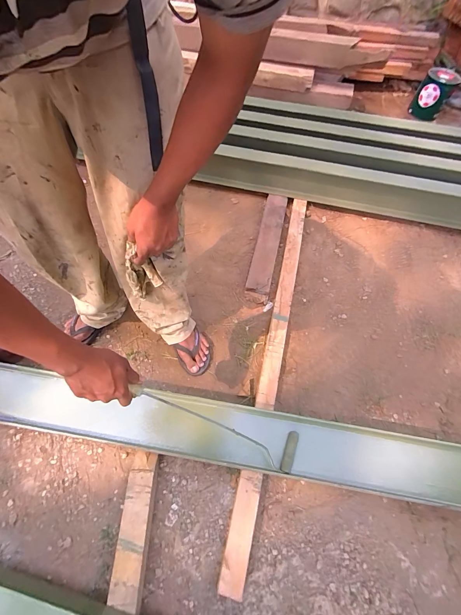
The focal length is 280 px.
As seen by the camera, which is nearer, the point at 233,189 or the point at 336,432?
the point at 336,432

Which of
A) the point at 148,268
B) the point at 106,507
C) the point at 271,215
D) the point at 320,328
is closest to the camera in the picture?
the point at 148,268

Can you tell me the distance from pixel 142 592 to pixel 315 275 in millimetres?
1096

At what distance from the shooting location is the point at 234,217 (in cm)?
127.3

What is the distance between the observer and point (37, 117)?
0.411m

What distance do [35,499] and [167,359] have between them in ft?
1.624

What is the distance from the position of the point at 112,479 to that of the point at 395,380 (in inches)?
36.67

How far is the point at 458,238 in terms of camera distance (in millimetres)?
1245

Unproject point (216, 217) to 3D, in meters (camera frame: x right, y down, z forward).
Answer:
(-0.064, -0.405, 1.247)

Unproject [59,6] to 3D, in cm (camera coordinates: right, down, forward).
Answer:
(-11.5, -20.2, 18.5)

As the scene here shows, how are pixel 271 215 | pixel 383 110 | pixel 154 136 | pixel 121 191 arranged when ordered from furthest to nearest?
pixel 383 110 → pixel 271 215 → pixel 121 191 → pixel 154 136

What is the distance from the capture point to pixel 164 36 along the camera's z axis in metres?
0.407

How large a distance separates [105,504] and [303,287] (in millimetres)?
938

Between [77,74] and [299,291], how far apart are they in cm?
88.6

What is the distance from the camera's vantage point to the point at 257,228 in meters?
1.265

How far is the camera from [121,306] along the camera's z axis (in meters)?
0.895

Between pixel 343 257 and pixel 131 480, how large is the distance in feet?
3.628

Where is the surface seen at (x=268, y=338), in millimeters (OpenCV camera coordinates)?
(130, 109, 956)

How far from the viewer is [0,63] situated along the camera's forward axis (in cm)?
20.5

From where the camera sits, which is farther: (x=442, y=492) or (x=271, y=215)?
(x=271, y=215)

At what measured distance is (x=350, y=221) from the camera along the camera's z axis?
1.288m

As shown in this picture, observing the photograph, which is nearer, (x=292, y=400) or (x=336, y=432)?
(x=336, y=432)

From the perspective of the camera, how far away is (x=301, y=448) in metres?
0.724
